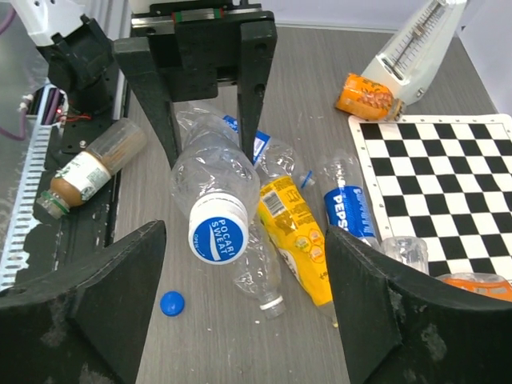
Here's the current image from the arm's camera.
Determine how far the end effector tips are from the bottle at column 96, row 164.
Approximately 38.6 cm.
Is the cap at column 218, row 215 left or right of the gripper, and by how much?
Something like 1.2 cm to the left.
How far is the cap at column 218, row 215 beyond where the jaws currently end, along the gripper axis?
Close to 1.5 cm.
